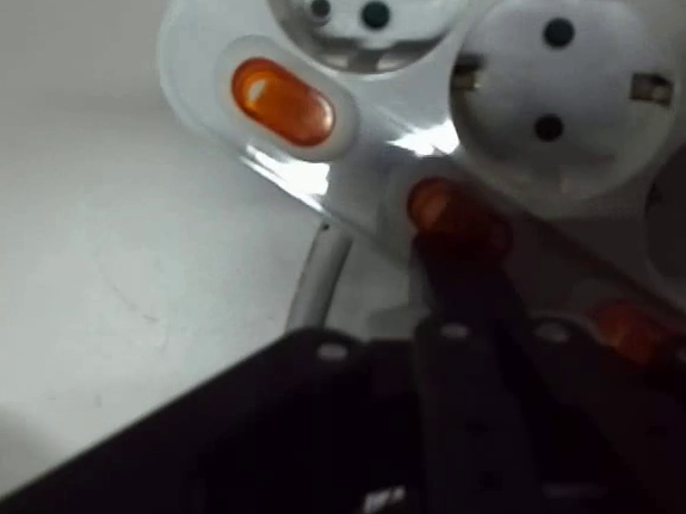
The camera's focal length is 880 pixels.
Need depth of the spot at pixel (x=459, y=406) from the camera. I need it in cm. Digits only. 10
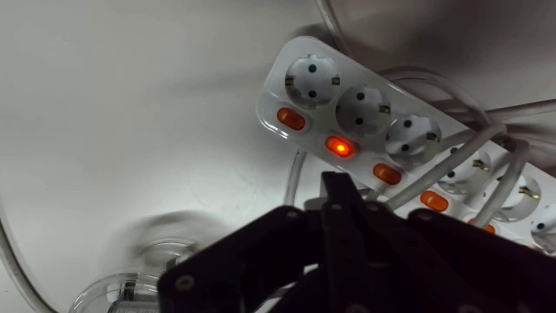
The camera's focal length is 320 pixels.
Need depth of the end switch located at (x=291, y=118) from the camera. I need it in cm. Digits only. 24
